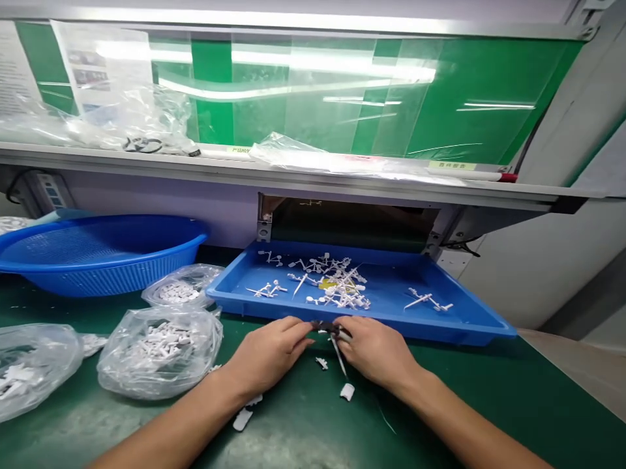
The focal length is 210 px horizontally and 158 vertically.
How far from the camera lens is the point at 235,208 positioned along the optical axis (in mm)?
646

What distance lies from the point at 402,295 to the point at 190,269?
0.545m

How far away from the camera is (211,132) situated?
1.930 ft

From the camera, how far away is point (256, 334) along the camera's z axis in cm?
28.9

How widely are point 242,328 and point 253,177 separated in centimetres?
40.2

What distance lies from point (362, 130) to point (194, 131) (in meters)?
0.426

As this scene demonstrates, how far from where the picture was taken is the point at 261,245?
0.717 metres

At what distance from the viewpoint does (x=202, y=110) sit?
53.6 centimetres

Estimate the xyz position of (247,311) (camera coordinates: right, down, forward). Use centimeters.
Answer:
(-13.0, 20.3, 40.2)

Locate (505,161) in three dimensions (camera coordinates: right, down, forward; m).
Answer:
(0.466, -0.236, 0.545)

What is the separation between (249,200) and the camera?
64.3 centimetres

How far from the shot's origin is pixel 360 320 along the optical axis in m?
0.336

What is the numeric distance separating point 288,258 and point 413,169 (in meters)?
0.453

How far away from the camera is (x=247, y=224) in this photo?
671mm

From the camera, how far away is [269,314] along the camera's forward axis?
0.419 meters

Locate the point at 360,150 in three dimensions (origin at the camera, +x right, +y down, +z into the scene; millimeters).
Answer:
(117, -279, 531)

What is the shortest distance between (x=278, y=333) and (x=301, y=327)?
0.037m

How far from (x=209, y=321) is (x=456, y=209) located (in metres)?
0.736
